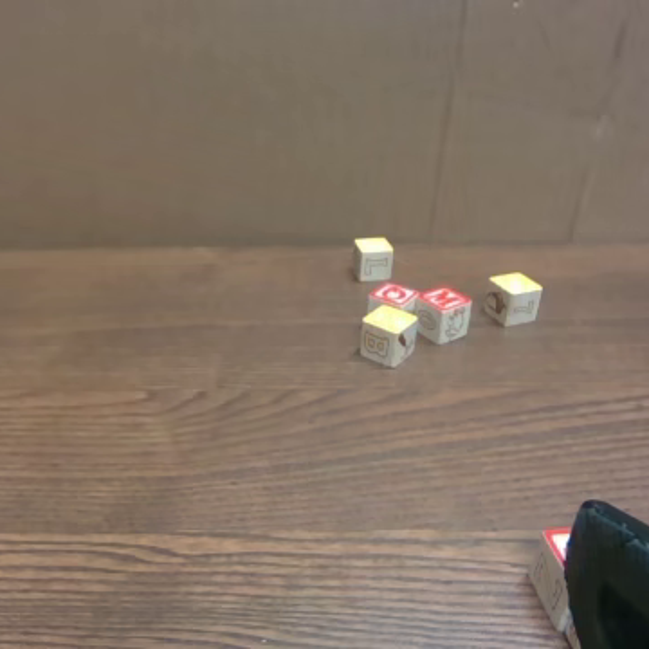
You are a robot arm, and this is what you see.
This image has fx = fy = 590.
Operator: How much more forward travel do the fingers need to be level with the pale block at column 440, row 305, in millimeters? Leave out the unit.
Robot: 327
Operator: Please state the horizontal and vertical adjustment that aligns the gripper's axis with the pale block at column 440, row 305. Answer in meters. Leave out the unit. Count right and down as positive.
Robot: [+0.140, +0.106]
